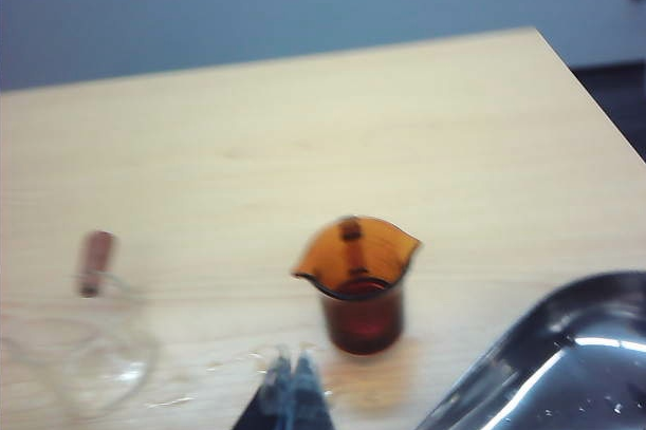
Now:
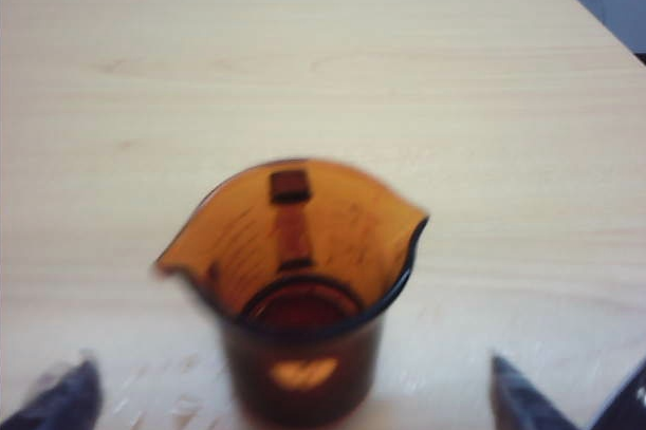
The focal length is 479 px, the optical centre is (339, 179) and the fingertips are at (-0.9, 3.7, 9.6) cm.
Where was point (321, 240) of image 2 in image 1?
[367, 257]
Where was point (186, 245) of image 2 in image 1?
[304, 263]
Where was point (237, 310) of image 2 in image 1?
[331, 291]
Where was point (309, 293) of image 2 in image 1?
[364, 285]
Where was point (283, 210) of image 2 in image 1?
[348, 244]
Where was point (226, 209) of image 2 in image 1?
[320, 244]
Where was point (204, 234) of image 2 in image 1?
[311, 257]
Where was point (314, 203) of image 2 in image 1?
[363, 239]
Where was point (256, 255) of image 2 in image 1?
[337, 267]
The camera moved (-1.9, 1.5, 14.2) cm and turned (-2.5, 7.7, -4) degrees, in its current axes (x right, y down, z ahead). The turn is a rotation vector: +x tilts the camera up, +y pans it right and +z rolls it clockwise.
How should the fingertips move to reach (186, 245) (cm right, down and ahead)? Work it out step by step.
Same point in image 1: (304, 263)
Lens distortion: small
Corrected for the turn = (304, 263) rotated by (2.5, -7.7, 4) degrees = (234, 238)
Parallax in x = 234 - 186 = 48 px
Pixels from centre = 234 - 339 = -105 px
Depth = (focal length · move right - pixels from centre · move ahead) / parallax = (479 · (-1.9) - (-105) · 14.2) / 48 = (-910.1 - (-1491)) / 48 = 580.9 / 48 = 12.1 cm
Right of the camera = (x - centre x) · depth / focal length = (186 - 339) · 12.1 / 479 = -3.9 cm
Down from the camera = (y - centre y) · depth / focal length = (245 - 179) · 12.1 / 479 = 1.7 cm
From the fingertips = (right, down, depth) - fingertips = (-3.9, 1.7, 12.1) - (-0.9, 3.7, 9.6) = (-3.0, -2.0, 2.5) cm
Would closing now pinch that exact spot? no
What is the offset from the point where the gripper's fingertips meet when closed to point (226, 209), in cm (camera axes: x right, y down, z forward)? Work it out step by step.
Same point in image 1: (320, 244)
Lens distortion: small
Corrected for the turn = (320, 244) rotated by (2.5, -7.7, 4) degrees = (251, 220)
Parallax in x = 251 - 226 = 25 px
Pixels from centre = 251 - 339 = -88 px
Depth = (focal length · move right - pixels from centre · move ahead) / parallax = (479 · (-1.9) - (-88) · 14.2) / 25 = (-910.1 - (-1249.6)) / 25 = 339.5 / 25 = 13.6 cm
Right of the camera = (x - centre x) · depth / focal length = (226 - 339) · 13.6 / 479 = -3.2 cm
Down from the camera = (y - centre y) · depth / focal length = (209 - 179) · 13.6 / 479 = 0.9 cm
From the fingertips = (right, down, depth) - fingertips = (-3.2, 0.9, 13.6) - (-0.9, 3.7, 9.6) = (-2.3, -2.8, 4.0) cm
Would closing now pinch that exact spot? no
